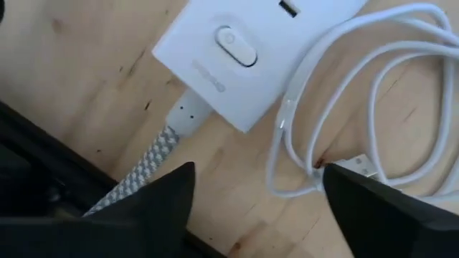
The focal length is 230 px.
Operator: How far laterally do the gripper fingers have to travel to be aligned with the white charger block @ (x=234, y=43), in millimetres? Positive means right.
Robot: -9
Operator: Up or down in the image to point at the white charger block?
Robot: up
